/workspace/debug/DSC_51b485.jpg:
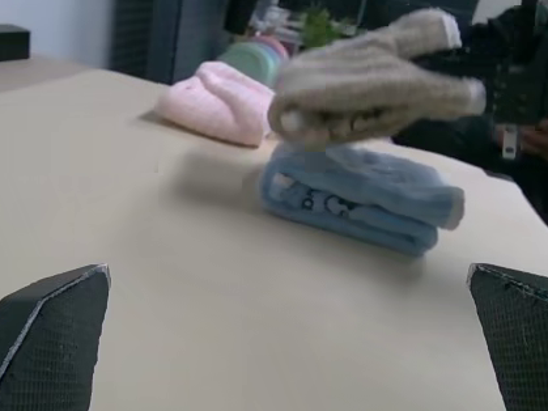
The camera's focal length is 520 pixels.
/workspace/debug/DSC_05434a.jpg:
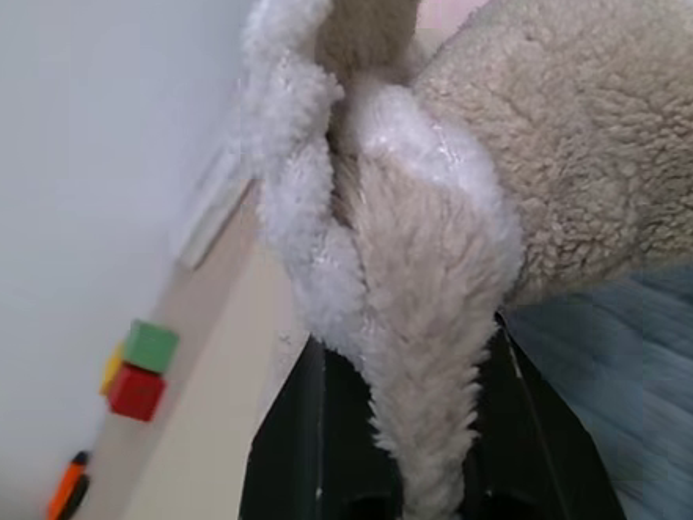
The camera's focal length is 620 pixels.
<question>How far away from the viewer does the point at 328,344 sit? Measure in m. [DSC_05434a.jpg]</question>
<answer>It's roughly 0.06 m from the lens.</answer>
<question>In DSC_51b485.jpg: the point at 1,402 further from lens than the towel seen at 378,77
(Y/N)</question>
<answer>N</answer>
